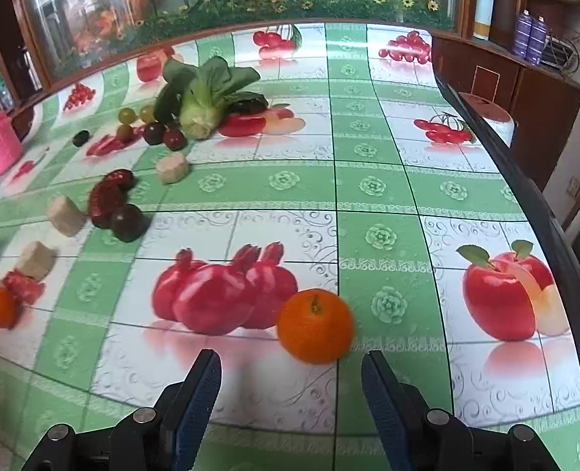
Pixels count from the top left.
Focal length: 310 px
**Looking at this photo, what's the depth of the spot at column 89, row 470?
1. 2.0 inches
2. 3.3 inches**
1.

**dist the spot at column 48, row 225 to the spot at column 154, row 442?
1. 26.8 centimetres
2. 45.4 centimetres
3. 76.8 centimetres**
1.

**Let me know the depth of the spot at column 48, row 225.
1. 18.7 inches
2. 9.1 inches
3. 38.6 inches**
2.

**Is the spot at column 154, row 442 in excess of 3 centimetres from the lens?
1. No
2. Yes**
2.

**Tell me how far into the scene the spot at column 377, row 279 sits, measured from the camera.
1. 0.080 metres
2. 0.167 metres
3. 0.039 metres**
2.

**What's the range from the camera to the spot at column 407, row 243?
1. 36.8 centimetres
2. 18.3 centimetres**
2.

